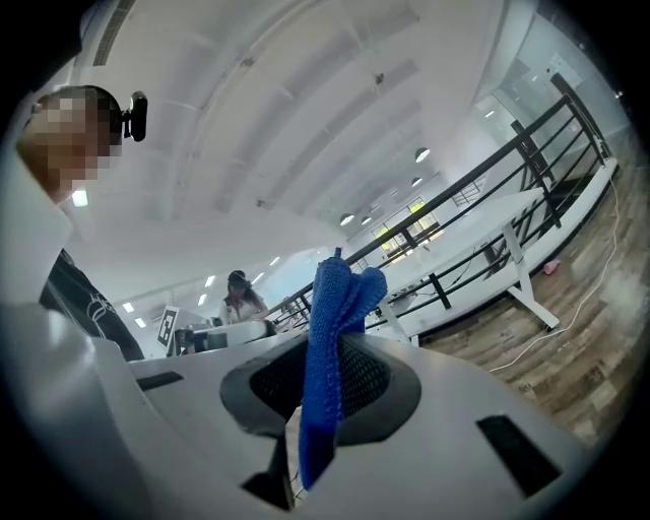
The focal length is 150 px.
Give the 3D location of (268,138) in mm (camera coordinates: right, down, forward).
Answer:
(-1095, -2328, 2459)

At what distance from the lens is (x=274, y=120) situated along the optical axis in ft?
7.16

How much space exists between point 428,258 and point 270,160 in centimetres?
360.6

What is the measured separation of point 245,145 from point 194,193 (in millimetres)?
1328

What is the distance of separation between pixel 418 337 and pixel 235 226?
4.20 meters

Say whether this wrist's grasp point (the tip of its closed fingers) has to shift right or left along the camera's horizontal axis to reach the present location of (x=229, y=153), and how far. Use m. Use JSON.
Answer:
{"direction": "left", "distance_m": 1.735}

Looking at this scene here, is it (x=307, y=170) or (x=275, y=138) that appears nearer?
(x=275, y=138)

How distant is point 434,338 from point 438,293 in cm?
41.3

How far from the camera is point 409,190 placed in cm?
679.4

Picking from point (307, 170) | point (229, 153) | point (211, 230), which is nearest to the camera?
point (229, 153)

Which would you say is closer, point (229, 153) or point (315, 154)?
point (229, 153)

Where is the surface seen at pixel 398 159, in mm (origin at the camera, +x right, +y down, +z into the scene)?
(2880, -3838, 5087)

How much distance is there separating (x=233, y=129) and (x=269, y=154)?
1030mm

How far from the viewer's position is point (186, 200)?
2260 millimetres

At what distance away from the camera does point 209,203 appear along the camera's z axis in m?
2.81

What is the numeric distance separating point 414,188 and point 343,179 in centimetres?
407.8

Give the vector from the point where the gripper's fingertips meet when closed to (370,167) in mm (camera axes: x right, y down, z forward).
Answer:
(1654, -3367, 4904)

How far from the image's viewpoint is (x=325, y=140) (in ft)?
10.92

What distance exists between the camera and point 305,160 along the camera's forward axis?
142.51 inches

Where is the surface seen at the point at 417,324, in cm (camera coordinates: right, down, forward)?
(90.3, 64.6, 129.5)

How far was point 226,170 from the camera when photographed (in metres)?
2.47

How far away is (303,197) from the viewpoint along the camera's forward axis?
4911 millimetres

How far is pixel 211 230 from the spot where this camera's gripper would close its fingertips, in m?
3.95

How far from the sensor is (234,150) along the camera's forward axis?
2.24 m

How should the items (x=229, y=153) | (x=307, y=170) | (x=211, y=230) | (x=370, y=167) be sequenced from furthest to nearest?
(x=370, y=167), (x=307, y=170), (x=211, y=230), (x=229, y=153)
